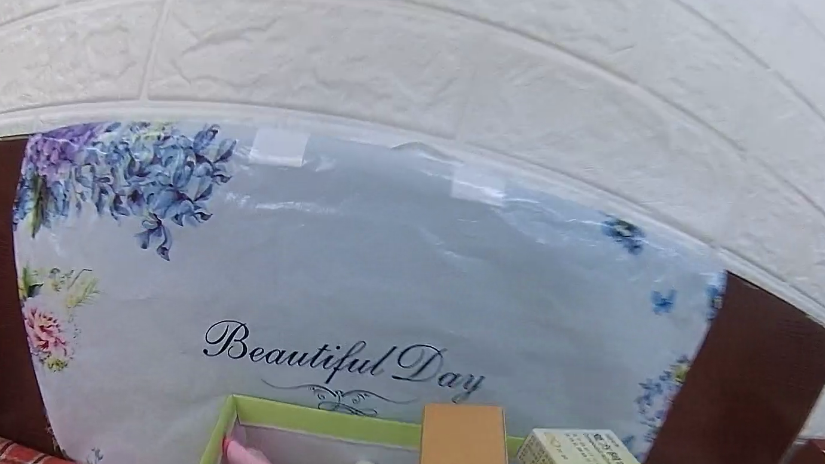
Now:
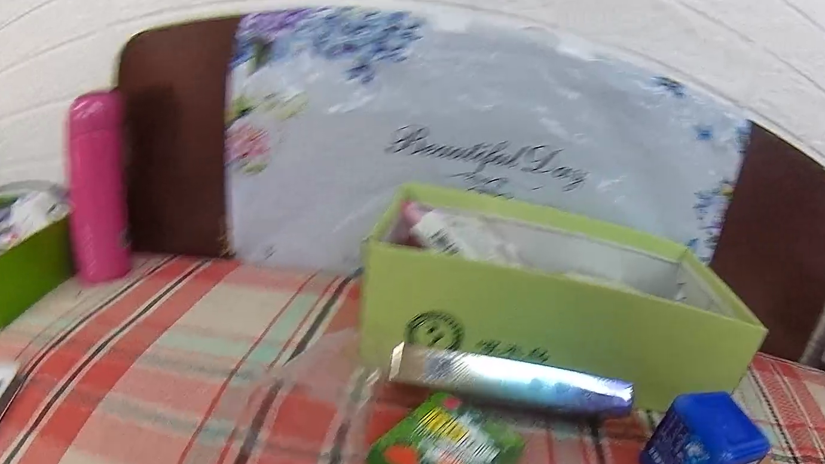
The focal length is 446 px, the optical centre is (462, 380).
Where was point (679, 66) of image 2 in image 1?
[637, 194]
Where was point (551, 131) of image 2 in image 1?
[431, 323]
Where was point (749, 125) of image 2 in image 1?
[724, 279]
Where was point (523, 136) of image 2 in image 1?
[388, 333]
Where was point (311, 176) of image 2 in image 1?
[119, 380]
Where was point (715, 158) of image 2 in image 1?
[673, 334]
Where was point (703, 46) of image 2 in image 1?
[676, 161]
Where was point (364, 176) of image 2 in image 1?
[180, 385]
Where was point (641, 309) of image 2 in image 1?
out of view
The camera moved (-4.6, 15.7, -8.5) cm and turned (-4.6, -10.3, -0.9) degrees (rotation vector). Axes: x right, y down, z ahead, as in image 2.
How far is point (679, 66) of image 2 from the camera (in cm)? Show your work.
Same point in image 1: (637, 194)
Lens distortion: too large to triangulate
Depth by eye: about 29.8 cm
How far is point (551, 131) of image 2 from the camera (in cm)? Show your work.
Same point in image 1: (431, 323)
Lens distortion: too large to triangulate
Depth by eye: about 32.8 cm
